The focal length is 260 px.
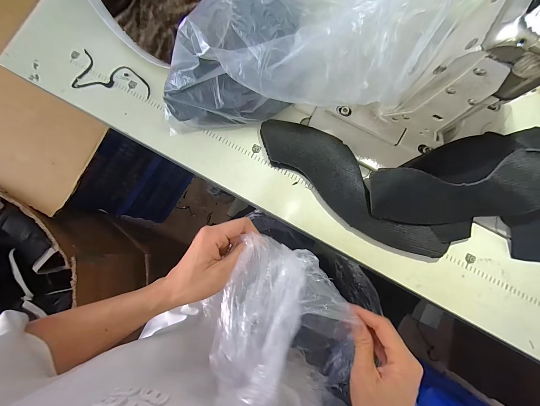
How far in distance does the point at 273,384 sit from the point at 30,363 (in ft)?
0.74

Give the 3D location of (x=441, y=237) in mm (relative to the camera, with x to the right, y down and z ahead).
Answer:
(206, 42, 322)

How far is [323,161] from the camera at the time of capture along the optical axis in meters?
0.34

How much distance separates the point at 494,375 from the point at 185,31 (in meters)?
1.18

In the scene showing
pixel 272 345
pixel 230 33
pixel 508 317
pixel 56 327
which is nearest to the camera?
pixel 272 345

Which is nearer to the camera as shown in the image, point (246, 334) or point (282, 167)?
point (246, 334)

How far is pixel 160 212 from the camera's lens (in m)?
1.02

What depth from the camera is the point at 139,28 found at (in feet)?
1.17

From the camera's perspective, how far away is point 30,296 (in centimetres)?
72.7

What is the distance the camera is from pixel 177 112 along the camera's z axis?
0.33 metres

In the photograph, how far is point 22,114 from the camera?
0.46 meters

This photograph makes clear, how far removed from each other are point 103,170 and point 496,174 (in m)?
0.74

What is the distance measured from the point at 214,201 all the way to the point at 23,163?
0.66m

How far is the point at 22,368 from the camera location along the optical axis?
22.2cm

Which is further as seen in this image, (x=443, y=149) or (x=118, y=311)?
(x=443, y=149)

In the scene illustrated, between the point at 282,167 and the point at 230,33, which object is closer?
the point at 230,33

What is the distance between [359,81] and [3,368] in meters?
0.40

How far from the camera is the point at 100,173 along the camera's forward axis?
63.7 centimetres

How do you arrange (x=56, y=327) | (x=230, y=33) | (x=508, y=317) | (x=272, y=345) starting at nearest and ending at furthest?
1. (x=272, y=345)
2. (x=230, y=33)
3. (x=56, y=327)
4. (x=508, y=317)

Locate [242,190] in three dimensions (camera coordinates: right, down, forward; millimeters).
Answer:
(-36, -15, 344)

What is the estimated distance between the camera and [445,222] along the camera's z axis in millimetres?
320

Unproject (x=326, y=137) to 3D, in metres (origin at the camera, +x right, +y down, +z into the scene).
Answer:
(0.072, -0.085, 0.347)

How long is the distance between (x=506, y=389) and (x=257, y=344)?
0.99 meters
